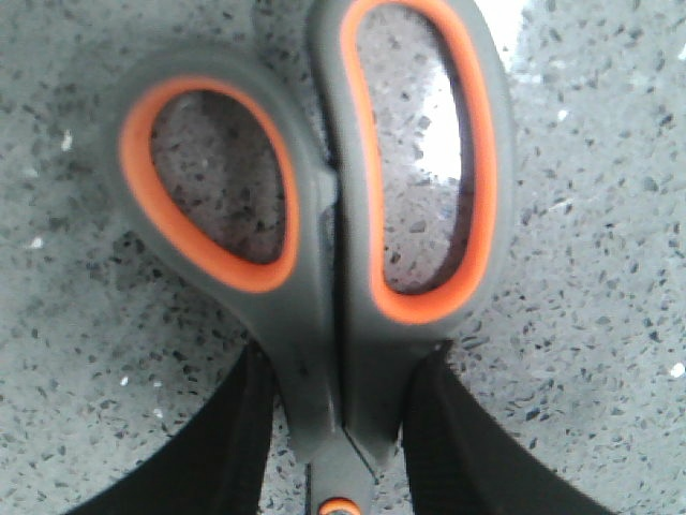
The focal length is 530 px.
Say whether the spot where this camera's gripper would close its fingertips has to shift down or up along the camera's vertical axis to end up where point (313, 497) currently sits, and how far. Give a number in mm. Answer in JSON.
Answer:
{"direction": "down", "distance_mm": 30}

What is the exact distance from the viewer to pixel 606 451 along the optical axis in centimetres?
13.4

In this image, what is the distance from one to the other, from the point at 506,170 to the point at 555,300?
0.035 meters

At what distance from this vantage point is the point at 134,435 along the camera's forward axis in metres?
0.132

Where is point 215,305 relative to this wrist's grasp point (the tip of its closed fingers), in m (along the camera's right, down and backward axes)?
(-0.029, -0.017, -0.005)

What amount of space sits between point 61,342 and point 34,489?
44 mm

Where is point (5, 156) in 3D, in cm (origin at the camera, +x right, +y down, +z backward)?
(-7.0, -1.7, -11.0)

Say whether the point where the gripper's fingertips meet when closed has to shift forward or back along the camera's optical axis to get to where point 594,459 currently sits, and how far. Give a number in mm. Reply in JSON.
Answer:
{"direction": "forward", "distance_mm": 18}

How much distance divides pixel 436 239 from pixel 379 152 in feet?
0.076

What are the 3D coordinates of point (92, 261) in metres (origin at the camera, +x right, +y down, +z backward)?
(-0.056, 0.006, -0.118)

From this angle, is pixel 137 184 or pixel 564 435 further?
pixel 564 435

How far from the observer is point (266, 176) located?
11.2 centimetres

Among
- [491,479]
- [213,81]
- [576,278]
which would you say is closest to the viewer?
[491,479]

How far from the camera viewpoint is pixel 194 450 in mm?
74

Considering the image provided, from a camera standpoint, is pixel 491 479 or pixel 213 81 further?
pixel 213 81

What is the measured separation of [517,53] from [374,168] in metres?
0.036

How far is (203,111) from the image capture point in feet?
0.353

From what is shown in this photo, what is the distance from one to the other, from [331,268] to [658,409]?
0.089 meters

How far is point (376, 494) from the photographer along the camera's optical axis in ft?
0.446

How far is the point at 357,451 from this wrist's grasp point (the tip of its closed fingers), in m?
0.017

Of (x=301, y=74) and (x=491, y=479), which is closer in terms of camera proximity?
(x=491, y=479)

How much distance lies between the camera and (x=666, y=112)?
0.358 feet

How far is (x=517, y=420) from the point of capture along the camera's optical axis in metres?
0.131

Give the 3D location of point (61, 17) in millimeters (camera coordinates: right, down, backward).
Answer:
(-54, -42, -102)

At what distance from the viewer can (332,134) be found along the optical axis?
10.2 centimetres

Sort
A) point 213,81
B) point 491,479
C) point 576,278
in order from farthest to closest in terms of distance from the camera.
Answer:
point 576,278, point 213,81, point 491,479

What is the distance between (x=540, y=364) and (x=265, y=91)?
88 millimetres
